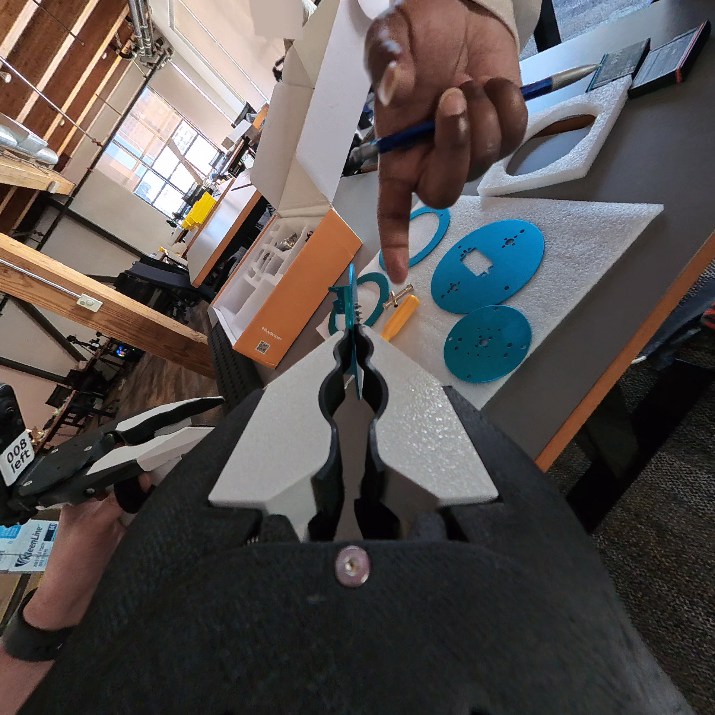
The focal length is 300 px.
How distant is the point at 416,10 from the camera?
0.16 metres

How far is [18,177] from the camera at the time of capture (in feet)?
14.58

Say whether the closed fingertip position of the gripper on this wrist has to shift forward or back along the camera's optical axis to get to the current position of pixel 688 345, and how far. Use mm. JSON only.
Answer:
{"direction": "forward", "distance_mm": 577}

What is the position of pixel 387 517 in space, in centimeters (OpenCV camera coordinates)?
(2.7, 14.3, 26.7)

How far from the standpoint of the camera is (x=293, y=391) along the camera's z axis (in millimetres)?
95

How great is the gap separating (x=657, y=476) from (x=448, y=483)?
0.91 meters

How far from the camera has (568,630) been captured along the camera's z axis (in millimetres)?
43

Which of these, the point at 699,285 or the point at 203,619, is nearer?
the point at 203,619

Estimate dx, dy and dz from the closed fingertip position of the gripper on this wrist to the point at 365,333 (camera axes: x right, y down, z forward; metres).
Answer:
(0.005, 0.003, -0.028)

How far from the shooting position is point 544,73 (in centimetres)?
41.5

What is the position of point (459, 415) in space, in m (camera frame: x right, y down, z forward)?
(0.029, 0.017, 0.086)

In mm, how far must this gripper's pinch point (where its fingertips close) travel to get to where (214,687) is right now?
128

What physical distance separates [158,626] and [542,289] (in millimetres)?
312

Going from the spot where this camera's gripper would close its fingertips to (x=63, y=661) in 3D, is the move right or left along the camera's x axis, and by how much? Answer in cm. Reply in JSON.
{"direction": "left", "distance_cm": 4.1}

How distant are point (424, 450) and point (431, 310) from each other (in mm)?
291

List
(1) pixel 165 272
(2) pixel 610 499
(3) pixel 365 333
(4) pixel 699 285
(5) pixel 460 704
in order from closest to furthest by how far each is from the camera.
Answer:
(5) pixel 460 704, (3) pixel 365 333, (2) pixel 610 499, (4) pixel 699 285, (1) pixel 165 272

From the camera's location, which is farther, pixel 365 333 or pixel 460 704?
pixel 365 333

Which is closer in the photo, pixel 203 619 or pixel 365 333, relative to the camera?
pixel 203 619

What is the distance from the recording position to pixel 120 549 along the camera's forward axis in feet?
0.19

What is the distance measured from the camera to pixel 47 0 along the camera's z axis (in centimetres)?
412.9

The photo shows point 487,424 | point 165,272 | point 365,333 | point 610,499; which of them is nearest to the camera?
point 487,424

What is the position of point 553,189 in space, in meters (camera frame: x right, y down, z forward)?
(0.206, -0.176, 0.314)

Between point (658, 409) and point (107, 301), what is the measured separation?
3.03m

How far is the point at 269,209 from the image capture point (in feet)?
5.73

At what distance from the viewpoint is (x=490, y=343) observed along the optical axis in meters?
0.27

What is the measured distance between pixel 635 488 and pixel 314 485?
91.8cm
